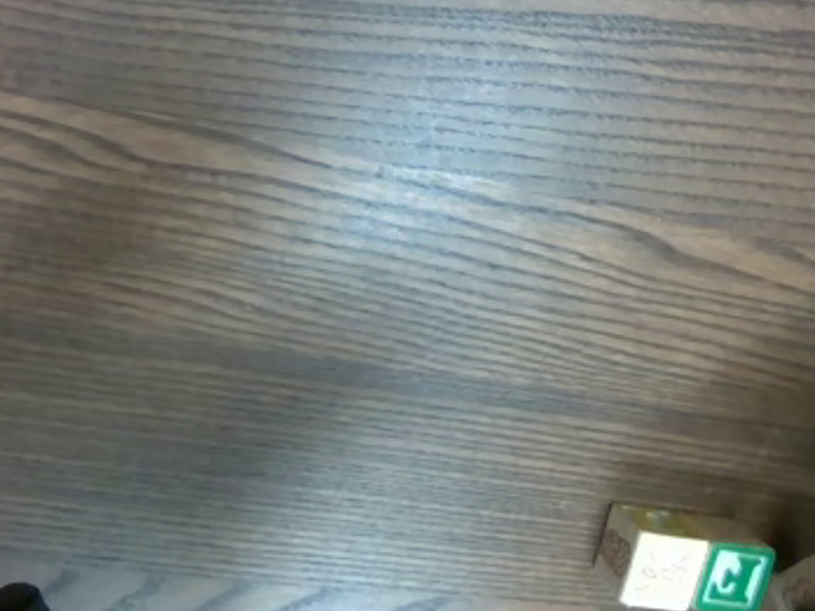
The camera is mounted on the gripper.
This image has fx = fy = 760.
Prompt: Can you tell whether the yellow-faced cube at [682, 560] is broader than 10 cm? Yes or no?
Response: no

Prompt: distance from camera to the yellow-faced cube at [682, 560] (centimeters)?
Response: 29.1

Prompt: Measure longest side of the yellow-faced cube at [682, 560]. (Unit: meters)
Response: 0.066

